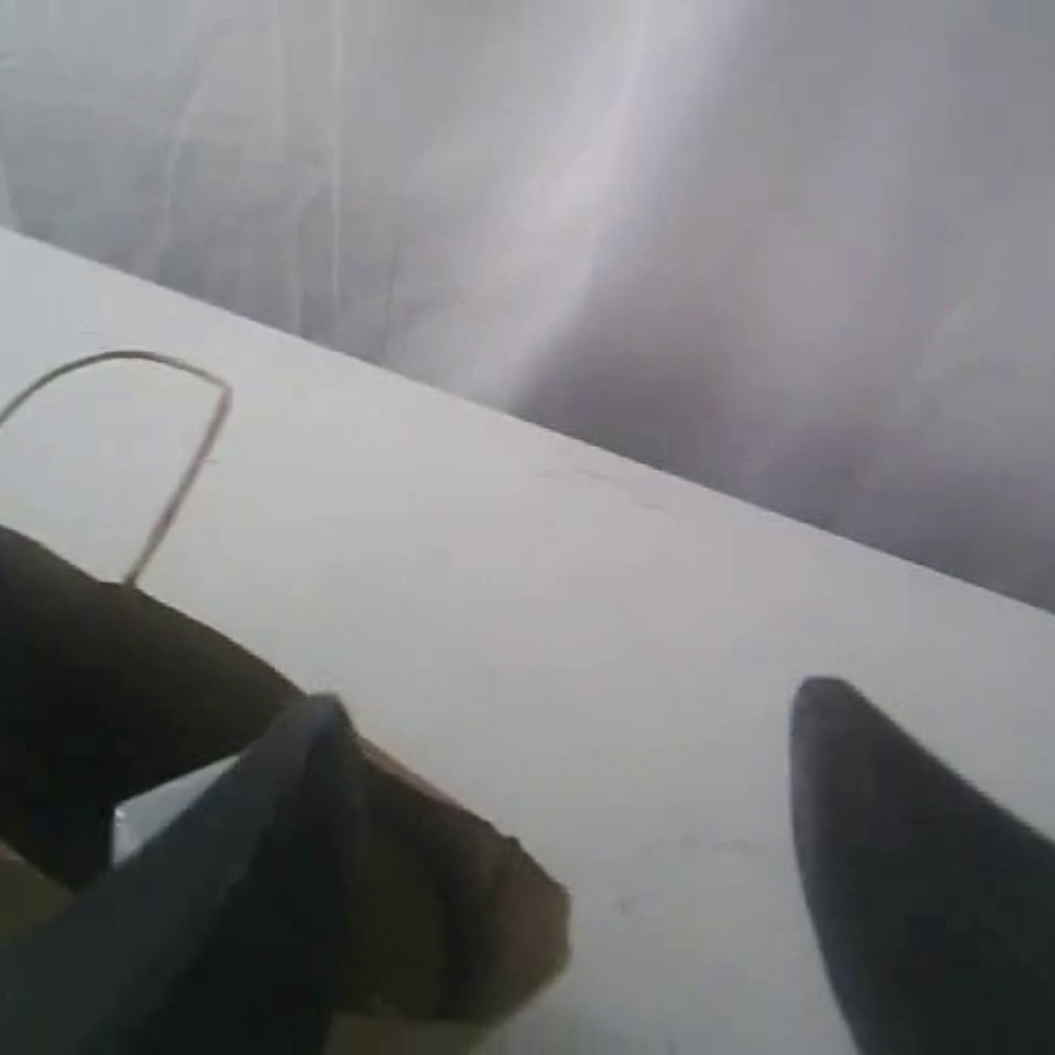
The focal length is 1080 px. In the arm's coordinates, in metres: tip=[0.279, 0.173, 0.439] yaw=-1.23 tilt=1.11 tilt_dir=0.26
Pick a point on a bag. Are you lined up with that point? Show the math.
Bag: pixel (31, 693)
Spot straight below the gripper: below the picture
Gap right in the picture ≈ -0.130 m
Gap up in the picture ≈ 0.132 m
Picture right, in the arm's axes = (cos(yaw), sin(yaw)) = (cos(-1.23), sin(-1.23)) = (0.334, -0.942)
Picture up, in the arm's axes = (-sin(yaw), cos(yaw)) = (0.942, 0.334)
Move = gap right × picture right + gap up × picture up = -0.130 × (0.334, -0.942) + 0.132 × (0.942, 0.334) = (0.081, 0.167) m
New position = tip + move = (0.279, 0.173) + (0.081, 0.167) = (0.360, 0.340) m
Length of the move = √(0.081² + 0.167²) = 0.186 m
Lined up (within 0.02 m)? 0.186 ≥ 0.02, so no
